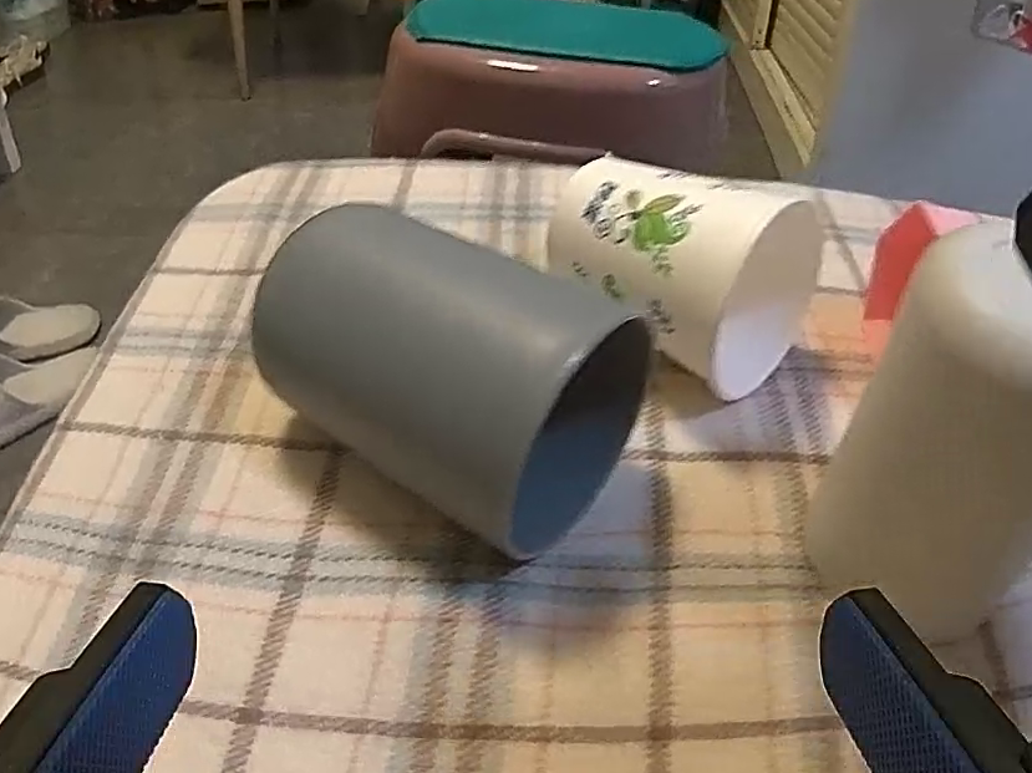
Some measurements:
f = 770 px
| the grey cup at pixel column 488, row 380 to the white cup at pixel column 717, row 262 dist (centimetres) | 8.8 |
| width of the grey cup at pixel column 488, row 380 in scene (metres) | 0.064 |
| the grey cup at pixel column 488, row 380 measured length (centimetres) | 11.6 |
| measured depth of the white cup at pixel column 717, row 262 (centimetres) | 21.9 |
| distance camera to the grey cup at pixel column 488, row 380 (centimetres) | 17.3 |
